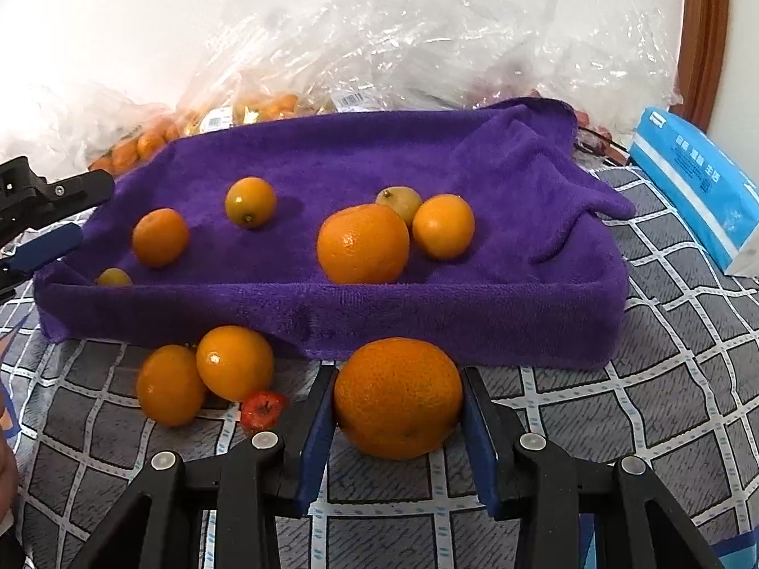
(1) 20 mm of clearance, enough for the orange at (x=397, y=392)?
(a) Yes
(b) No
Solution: b
